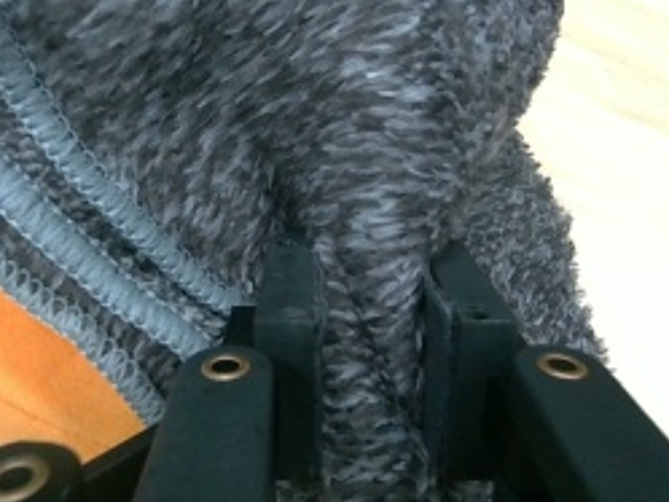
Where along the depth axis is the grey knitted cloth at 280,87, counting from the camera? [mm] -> 88 millimeters
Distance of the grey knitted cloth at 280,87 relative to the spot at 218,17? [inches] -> 0.5 inches
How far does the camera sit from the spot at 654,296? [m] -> 0.216 meters
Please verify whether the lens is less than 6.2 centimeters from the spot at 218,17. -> no
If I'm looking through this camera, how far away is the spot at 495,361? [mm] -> 76 millimeters
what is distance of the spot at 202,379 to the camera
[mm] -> 67 millimeters
